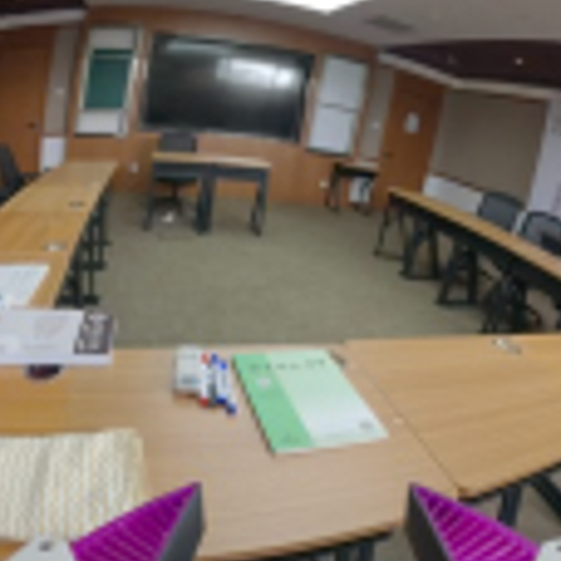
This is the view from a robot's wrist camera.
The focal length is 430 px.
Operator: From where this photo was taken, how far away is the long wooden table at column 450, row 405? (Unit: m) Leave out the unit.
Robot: 0.808
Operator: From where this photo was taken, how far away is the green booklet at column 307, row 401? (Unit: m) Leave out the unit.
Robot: 0.750
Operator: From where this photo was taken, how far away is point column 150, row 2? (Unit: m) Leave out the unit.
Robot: 4.376
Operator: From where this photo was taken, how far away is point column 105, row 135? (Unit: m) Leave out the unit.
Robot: 5.224
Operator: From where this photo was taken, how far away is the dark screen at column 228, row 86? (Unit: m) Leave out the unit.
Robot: 5.447
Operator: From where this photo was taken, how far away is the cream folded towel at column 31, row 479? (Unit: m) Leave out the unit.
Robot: 0.452
